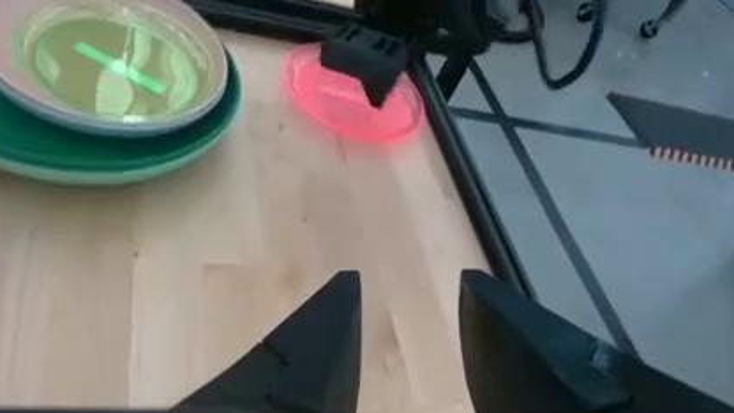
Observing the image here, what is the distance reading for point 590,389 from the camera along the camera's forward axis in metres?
0.06

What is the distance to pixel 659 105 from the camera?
3.15m

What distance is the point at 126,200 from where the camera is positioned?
420mm

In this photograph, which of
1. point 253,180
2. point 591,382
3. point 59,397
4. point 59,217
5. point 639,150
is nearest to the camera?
point 591,382

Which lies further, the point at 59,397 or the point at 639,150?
the point at 639,150

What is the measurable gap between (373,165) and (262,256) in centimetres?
16.6

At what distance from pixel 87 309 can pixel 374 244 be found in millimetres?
226

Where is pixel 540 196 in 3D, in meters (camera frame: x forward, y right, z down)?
(2.165, 0.651, -0.038)

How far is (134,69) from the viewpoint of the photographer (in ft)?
1.52

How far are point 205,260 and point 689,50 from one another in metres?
4.36

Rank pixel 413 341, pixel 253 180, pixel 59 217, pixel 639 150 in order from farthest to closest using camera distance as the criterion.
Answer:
pixel 639 150 → pixel 253 180 → pixel 413 341 → pixel 59 217

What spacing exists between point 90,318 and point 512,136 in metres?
2.20

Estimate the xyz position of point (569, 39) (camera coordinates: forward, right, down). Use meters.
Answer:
(3.309, 1.166, -0.968)

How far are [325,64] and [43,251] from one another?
0.743 feet

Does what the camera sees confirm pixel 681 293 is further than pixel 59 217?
Yes

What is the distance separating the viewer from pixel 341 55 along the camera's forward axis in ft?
1.27

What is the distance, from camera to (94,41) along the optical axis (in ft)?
1.51

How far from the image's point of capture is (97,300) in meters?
0.36

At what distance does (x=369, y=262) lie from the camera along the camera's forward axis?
46.9 cm

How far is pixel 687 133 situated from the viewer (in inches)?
119.12

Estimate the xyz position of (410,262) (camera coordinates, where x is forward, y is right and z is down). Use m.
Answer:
(0.485, 0.036, 0.047)

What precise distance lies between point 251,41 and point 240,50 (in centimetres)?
2.6

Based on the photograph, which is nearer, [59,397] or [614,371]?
[614,371]
